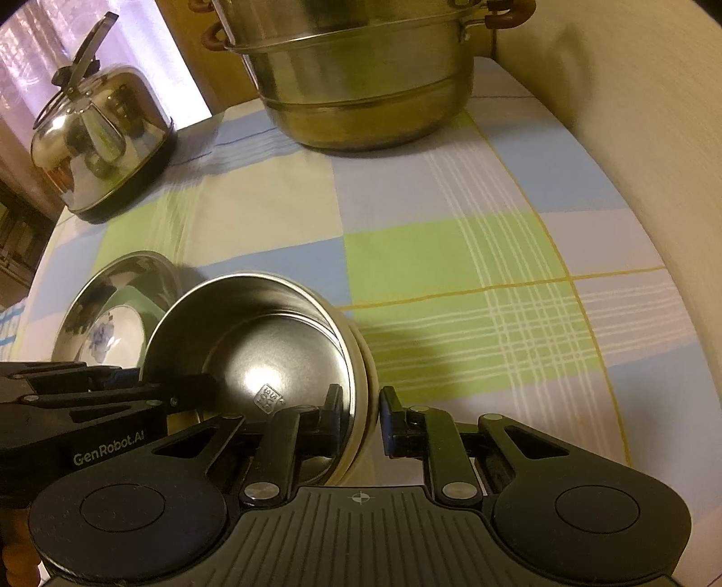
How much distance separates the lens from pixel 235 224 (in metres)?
0.319

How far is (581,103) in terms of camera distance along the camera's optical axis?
0.898 ft

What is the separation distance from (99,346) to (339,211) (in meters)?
0.281

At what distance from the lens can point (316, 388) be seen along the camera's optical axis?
0.159 metres

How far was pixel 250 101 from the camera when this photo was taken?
0.461 m

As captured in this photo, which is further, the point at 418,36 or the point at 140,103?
the point at 140,103

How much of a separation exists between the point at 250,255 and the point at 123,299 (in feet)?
0.477

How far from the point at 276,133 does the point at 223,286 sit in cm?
32.9

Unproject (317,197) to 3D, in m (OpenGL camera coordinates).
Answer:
(-0.040, 0.109, -0.312)

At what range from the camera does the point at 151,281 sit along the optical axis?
0.273 metres

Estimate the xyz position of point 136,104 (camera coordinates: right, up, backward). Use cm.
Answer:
(-30.7, 28.4, -32.5)

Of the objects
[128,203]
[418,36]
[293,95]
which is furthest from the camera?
[128,203]

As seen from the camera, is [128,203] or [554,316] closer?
[554,316]

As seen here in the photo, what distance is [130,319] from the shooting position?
26.6 cm

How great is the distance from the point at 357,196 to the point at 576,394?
249 millimetres

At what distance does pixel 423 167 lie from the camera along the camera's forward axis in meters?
0.307

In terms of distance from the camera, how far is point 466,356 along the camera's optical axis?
0.217 meters
